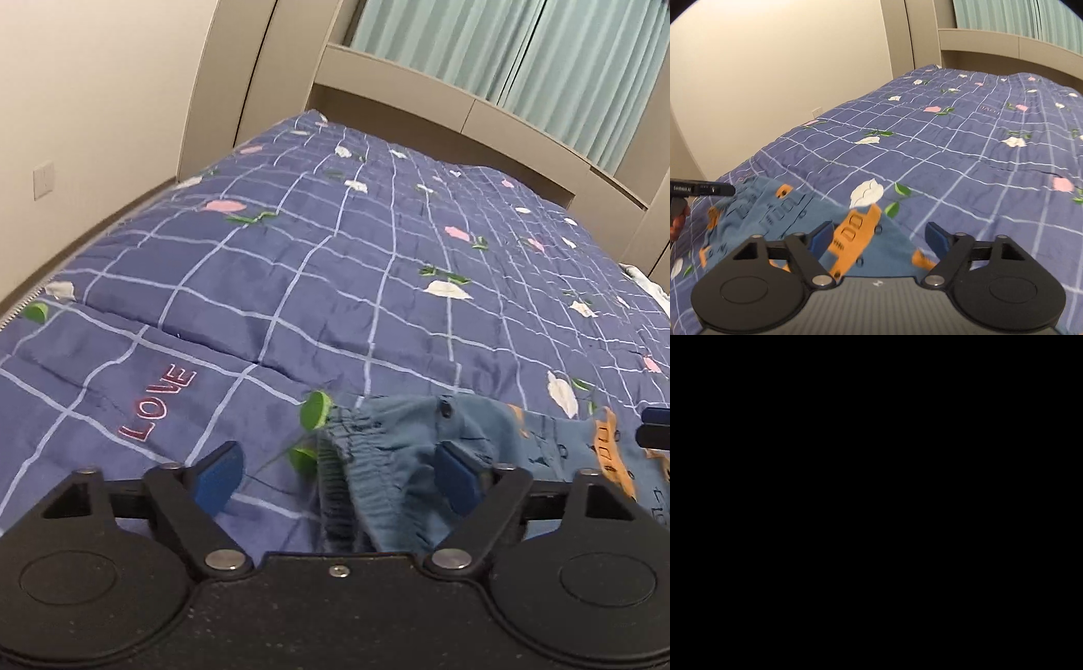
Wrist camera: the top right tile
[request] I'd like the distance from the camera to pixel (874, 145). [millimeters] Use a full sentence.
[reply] The range from the camera to pixel (874, 145) is 359 mm.
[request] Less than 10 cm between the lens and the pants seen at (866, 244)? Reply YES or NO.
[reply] NO
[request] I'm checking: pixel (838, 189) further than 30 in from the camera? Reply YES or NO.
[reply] NO
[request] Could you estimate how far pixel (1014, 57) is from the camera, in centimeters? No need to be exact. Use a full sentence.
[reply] From the viewpoint of this photo, pixel (1014, 57) is 99 cm away.
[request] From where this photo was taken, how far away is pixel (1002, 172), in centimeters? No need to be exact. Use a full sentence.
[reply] In this image, the depth of pixel (1002, 172) is roughly 25 cm.
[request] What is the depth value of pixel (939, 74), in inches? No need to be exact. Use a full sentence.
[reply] The range from the camera to pixel (939, 74) is 34 in.
